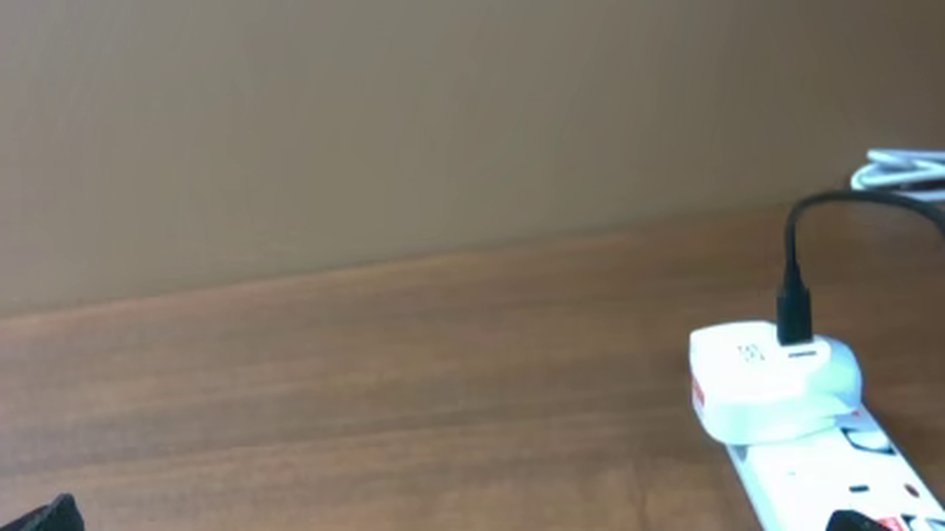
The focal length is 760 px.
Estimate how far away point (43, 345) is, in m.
0.598
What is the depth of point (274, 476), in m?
0.406
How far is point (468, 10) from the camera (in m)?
0.555
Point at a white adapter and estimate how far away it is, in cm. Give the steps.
Location: (777, 398)
Opposite edges: (753, 507), (886, 438)
Size in pixels = √((886 - 753)² + (507 - 438)²) = 150 px
Real size ≈ 6.7 cm
Distance from the camera = focal length · real size / size in pixels = 760 · 6.7 / 150 = 33.9 cm
